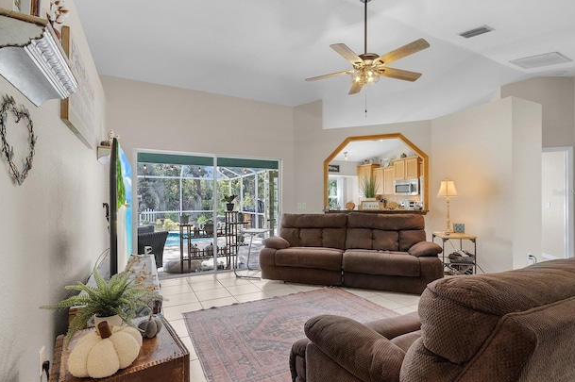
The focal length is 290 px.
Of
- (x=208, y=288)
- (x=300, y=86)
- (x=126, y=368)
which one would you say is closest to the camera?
(x=126, y=368)

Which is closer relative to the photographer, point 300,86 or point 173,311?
point 173,311

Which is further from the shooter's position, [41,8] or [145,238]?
[145,238]

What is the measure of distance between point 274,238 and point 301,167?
1.65 m

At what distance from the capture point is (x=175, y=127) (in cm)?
450

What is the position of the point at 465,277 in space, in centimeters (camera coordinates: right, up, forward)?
(52, -26, 85)

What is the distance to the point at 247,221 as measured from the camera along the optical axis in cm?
523

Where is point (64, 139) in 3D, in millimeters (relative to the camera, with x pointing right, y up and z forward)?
(-1394, 324, 1772)

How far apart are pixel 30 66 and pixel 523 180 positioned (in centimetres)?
542

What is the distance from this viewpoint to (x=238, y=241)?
5.09 metres

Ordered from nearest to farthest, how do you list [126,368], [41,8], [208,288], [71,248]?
[126,368], [41,8], [71,248], [208,288]

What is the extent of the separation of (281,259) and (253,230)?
78 centimetres

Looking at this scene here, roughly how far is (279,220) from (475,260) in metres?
3.25

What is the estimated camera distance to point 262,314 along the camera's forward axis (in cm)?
305

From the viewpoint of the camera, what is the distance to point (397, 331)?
1.57 m

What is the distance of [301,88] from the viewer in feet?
15.8

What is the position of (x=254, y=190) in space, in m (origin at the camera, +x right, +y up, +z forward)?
(-0.62, 0.02, 5.37)

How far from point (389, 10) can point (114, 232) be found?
3300mm

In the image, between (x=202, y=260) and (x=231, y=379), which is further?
(x=202, y=260)

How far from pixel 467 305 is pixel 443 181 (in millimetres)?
4673

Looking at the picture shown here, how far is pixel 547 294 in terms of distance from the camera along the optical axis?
81cm

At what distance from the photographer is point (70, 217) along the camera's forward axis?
1.85 meters

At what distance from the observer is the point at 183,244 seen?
4.79 metres
